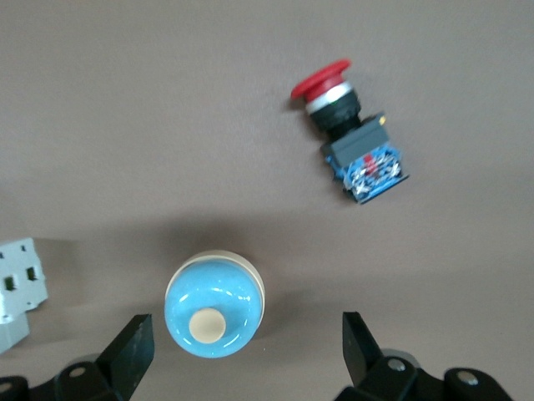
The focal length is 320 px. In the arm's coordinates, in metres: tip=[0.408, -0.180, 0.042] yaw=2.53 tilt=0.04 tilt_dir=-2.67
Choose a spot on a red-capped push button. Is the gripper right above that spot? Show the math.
Red-capped push button: at (321, 81)
Spot straight below the gripper: (248, 304)
Error right in the picture ≈ 0.041 m
Error up in the picture ≈ 0.123 m
Picture right, in the arm's axes = (cos(yaw), sin(yaw)) = (cos(2.53), sin(2.53)) = (-0.819, 0.574)
Picture up, in the arm's axes = (-sin(yaw), cos(yaw)) = (-0.574, -0.819)
Move = error right × picture right + error up × picture up = 0.041 × (-0.819, 0.574) + 0.123 × (-0.574, -0.819) = (-0.104, -0.077) m
New position = tip + move = (0.408, -0.180) + (-0.104, -0.077) = (0.304, -0.257) m
Length of the move = √((-0.104)² + (-0.077)²) = 0.129 m
Lined up (within 0.02 m)? 0.129 ≥ 0.02, so no
